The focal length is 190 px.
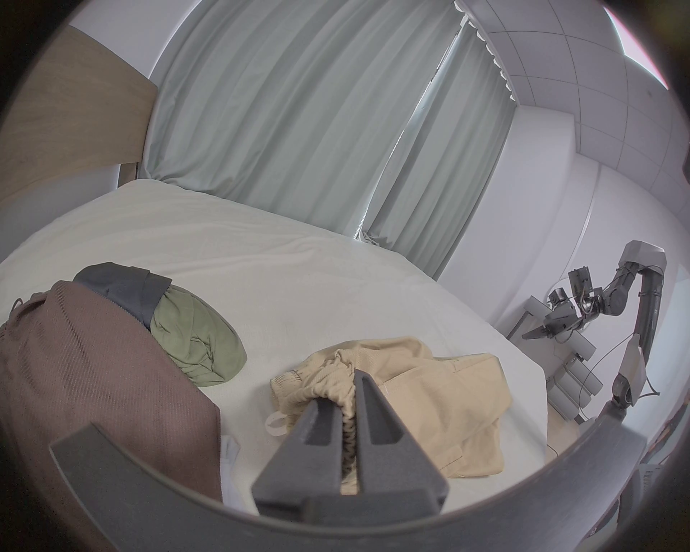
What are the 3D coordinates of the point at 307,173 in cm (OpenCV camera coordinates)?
(-22.1, -61.1, 100.6)

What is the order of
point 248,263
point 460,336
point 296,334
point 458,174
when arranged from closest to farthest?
point 296,334 < point 248,263 < point 460,336 < point 458,174

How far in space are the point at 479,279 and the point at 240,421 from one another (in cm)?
231.2

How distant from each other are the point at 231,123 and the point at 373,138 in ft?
2.75

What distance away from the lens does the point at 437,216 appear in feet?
5.38

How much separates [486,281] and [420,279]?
1247 mm

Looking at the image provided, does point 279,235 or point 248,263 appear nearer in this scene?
point 248,263

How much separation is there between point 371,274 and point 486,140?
80.43 inches

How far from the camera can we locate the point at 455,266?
2017mm

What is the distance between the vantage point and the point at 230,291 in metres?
0.31

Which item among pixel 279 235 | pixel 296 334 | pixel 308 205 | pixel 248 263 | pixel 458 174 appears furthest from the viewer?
pixel 458 174

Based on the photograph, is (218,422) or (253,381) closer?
(218,422)

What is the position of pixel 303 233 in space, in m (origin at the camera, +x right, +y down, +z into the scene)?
(-0.200, -0.203, 0.869)

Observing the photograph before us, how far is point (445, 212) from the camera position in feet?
5.49

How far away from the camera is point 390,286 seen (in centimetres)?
73.2

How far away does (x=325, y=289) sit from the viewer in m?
0.48

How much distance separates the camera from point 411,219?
160.4 centimetres

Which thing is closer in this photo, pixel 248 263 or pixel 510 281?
pixel 248 263

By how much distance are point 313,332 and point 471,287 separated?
7.051 ft

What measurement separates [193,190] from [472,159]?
7.409 feet

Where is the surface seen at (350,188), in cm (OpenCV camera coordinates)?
(4.1, -58.9, 117.5)

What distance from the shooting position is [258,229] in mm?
658

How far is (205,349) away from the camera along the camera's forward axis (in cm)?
16.9
